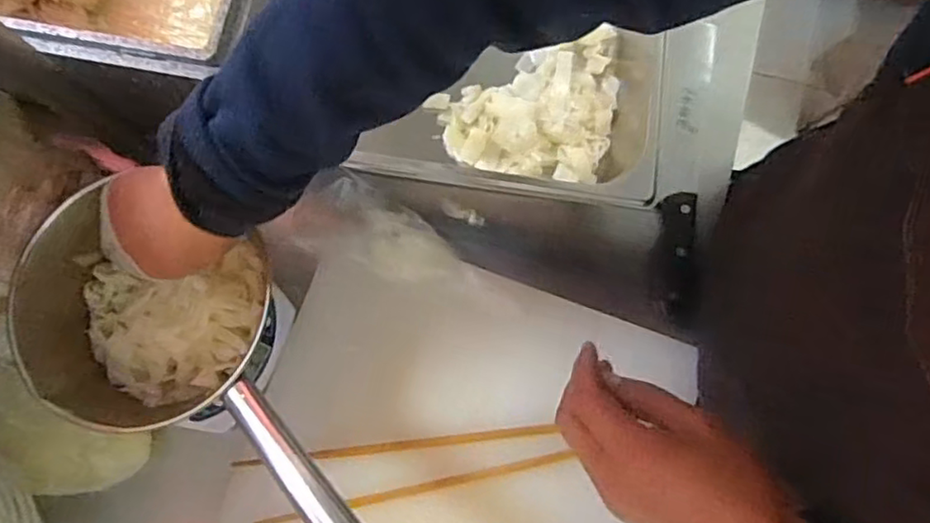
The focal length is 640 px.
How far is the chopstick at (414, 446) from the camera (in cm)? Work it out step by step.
Edge pixels: (233, 467), (555, 428)
Real size: about 27.6 cm
Size in pixels = sqrt((555 - 233)^2 + (467 - 428)^2) = 324 px
Depth = focal length * real size / size in pixels = 640 * 27.6 / 324 = 54.5 cm
